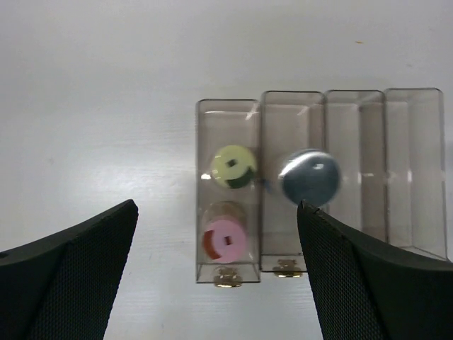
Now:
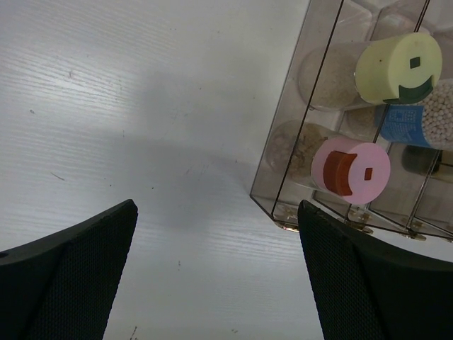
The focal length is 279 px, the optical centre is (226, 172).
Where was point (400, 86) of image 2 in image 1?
[227, 180]
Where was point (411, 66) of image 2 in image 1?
[230, 166]
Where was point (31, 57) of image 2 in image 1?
[46, 213]
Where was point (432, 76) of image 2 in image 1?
[249, 167]
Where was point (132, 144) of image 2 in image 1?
hidden
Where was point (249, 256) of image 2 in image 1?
[216, 312]
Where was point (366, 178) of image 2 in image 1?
[227, 244]
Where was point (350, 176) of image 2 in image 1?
[215, 244]
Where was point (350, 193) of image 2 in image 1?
[219, 256]
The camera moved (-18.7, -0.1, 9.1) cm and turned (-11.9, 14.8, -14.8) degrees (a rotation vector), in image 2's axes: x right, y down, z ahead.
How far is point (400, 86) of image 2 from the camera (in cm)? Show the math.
Match in image 1: (227, 180)
Lens distortion: small
Corrected for the turn = (227, 180) rotated by (11.9, -14.8, 14.8) degrees = (159, 111)
Disparity in x = 159 − 400 = -241 px
Pixels from centre = 159 − 226 = -67 px
Depth = (focal length × move right − pixels from centre × move ahead) / disparity = (279 × (-18.7) − (-67) × 9.1) / (-241) = (-5217.3 − (-609.7)) / (-241) = -4607.6 / (-241) = 19.1 cm
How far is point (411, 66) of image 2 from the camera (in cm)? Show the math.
Match in image 1: (230, 166)
Lens distortion: small
Corrected for the turn = (230, 166) rotated by (11.9, -14.8, 14.8) degrees = (166, 98)
Disparity in x = 166 − 411 = -245 px
Pixels from centre = 166 − 226 = -60 px
Depth = (focal length × move right − pixels from centre × move ahead) / disparity = (279 × (-18.7) − (-60) × 9.1) / (-245) = (-5217.3 − (-546)) / (-245) = -4671.3 / (-245) = 19.1 cm
